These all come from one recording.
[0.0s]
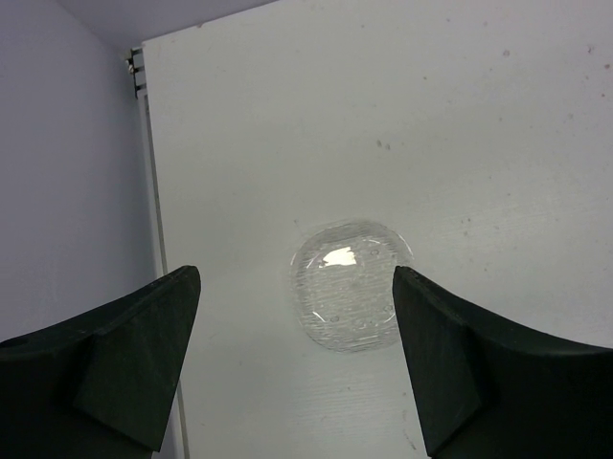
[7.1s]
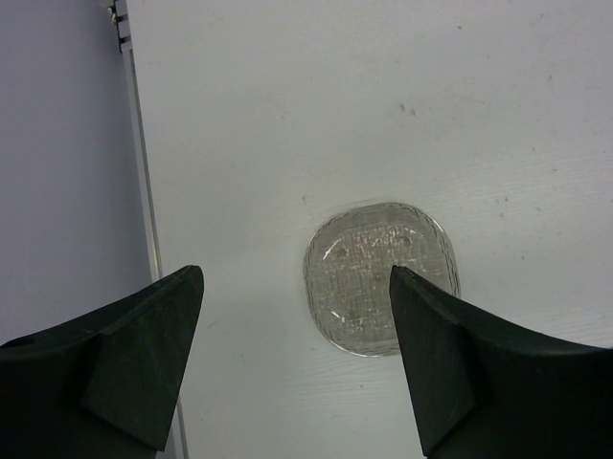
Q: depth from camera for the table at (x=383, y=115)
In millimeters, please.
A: 384 millimetres
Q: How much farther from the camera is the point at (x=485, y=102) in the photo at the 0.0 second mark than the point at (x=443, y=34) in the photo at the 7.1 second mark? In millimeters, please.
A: 57 millimetres
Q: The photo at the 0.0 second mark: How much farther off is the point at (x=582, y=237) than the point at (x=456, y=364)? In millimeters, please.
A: 309 millimetres
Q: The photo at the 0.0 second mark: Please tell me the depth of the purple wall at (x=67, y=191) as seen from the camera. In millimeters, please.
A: 398 millimetres
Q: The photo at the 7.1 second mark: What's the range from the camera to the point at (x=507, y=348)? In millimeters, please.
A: 65 millimetres
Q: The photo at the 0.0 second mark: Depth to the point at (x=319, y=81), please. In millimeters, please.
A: 475 millimetres
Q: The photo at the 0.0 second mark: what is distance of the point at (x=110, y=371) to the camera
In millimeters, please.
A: 85 millimetres
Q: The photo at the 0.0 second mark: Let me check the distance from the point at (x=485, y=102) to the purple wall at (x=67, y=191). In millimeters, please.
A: 479 millimetres
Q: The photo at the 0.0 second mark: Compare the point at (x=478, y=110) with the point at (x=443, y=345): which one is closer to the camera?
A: the point at (x=443, y=345)
